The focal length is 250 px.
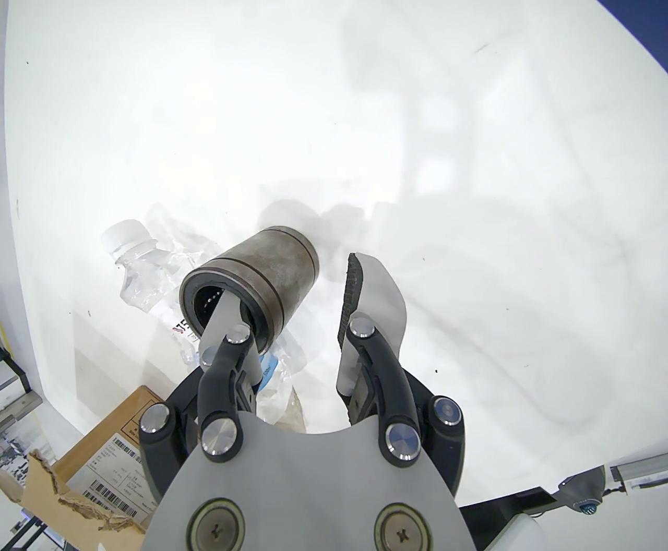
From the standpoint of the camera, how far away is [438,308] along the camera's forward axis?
15.3 cm

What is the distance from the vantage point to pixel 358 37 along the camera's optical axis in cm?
11.2

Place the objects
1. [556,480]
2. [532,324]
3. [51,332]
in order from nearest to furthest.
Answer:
1. [532,324]
2. [556,480]
3. [51,332]

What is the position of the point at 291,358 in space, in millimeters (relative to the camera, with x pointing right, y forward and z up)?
(-26, 214, -79)

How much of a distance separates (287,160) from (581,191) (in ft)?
0.49

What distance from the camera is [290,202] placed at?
0.513 feet

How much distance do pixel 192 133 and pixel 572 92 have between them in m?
0.20

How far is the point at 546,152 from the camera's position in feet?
0.34

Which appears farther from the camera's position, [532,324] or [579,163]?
[532,324]

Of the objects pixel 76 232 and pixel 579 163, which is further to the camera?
pixel 76 232

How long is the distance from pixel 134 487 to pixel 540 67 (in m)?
0.46

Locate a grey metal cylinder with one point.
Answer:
[249, 287]

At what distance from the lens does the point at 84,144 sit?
7.39 inches

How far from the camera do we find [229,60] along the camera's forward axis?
0.13 metres

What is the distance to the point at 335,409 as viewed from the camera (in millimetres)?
225

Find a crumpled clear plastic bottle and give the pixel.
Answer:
(142, 265)

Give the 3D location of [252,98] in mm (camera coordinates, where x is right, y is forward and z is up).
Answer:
(-38, 138, 94)

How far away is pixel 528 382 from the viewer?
15.3cm

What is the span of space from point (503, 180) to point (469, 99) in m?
0.04
